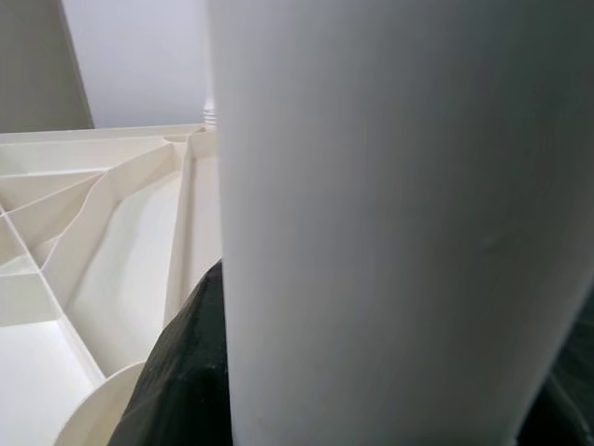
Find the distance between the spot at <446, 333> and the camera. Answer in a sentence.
The estimated depth of the spot at <446, 333> from the camera is 53 mm.
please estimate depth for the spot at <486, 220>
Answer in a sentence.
Looking through the camera, the spot at <486, 220> is about 46 mm away.
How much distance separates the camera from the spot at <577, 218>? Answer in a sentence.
From the lens, the spot at <577, 218> is about 48 mm away.
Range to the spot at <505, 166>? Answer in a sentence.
The image puts the spot at <505, 166> at a depth of 43 mm.
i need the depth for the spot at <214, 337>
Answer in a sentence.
The spot at <214, 337> appears at a camera distance of 63 mm.
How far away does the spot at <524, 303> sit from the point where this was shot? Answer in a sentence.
From the viewpoint of this photo, the spot at <524, 303> is 52 mm away.
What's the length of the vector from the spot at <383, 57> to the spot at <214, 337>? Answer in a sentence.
Taking depth into account, the spot at <383, 57> and the spot at <214, 337> are 49 mm apart.
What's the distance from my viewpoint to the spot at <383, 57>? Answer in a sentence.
The distance from the camera to the spot at <383, 57> is 41 mm.
